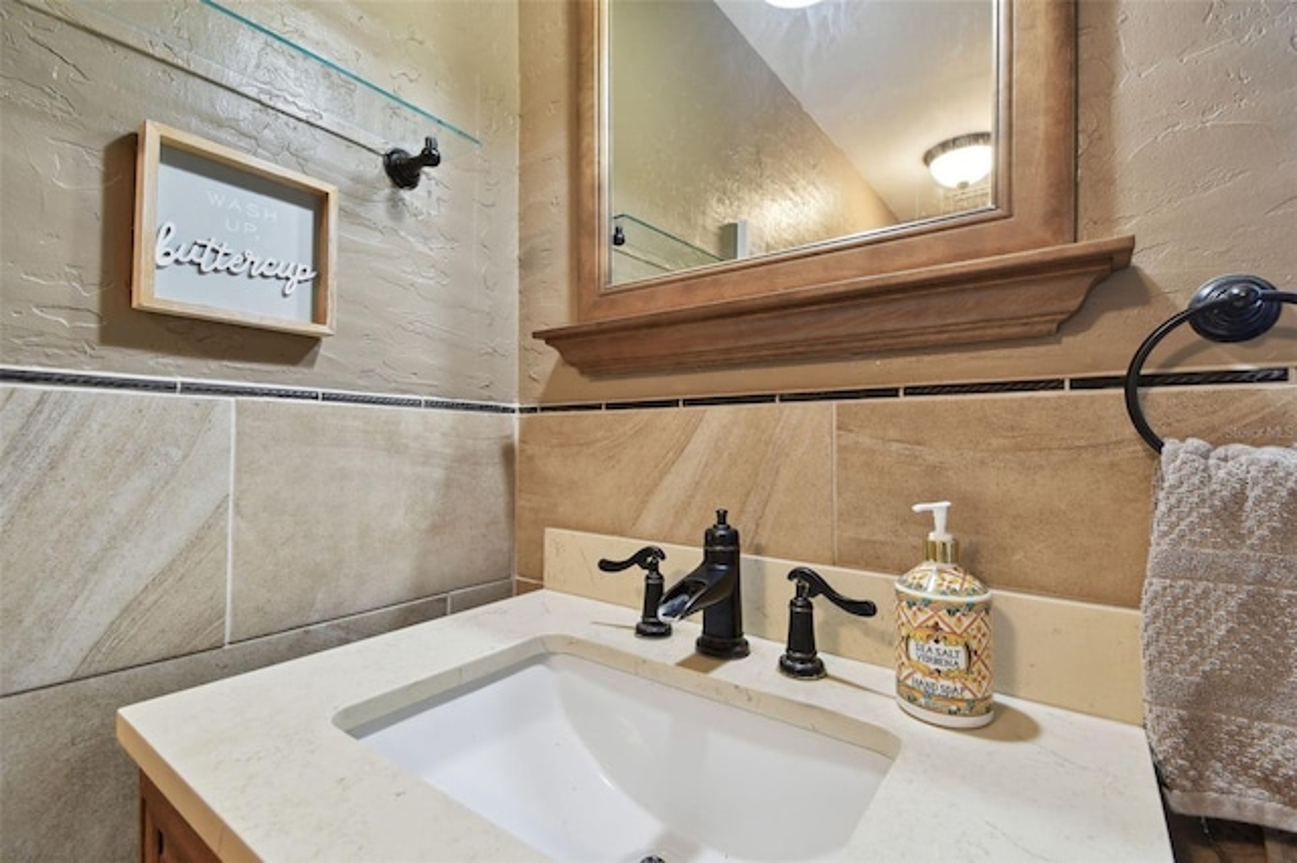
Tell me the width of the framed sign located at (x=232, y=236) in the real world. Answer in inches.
10.1
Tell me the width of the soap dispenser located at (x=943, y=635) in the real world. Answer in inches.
3.2
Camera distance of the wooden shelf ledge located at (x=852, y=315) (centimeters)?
78.5
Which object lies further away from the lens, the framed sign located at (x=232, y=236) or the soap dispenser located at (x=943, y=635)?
framed sign
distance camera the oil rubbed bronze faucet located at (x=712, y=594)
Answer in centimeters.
74.2
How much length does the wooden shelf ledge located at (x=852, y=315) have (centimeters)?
63.4
